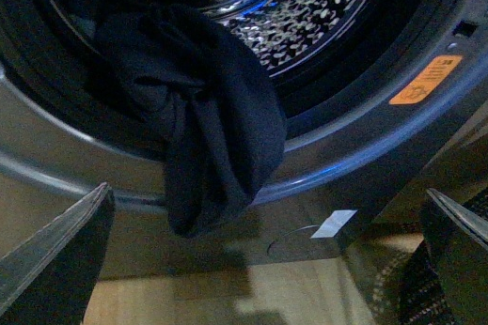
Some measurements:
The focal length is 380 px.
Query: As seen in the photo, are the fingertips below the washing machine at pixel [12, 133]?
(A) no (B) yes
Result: (B) yes
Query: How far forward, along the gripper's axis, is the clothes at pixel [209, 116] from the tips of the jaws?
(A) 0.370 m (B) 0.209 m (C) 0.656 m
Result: (B) 0.209 m
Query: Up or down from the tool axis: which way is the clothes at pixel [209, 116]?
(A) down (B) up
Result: (A) down
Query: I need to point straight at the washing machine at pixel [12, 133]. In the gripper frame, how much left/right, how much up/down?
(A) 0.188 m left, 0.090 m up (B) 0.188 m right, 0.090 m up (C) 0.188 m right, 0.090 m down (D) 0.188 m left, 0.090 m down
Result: (D) 0.188 m left, 0.090 m down
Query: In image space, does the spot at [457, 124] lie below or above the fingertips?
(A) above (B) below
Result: (A) above
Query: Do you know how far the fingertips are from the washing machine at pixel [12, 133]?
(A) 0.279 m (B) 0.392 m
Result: (A) 0.279 m
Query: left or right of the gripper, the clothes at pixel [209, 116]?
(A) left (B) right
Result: (A) left
